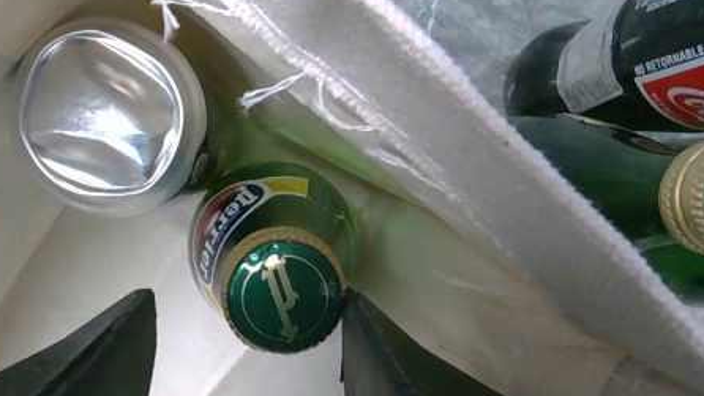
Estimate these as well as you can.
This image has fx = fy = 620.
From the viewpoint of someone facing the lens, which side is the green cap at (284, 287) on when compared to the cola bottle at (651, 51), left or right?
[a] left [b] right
b

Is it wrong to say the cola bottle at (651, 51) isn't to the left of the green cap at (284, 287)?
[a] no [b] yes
a

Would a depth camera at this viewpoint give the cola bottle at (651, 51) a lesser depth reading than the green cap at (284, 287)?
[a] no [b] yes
a

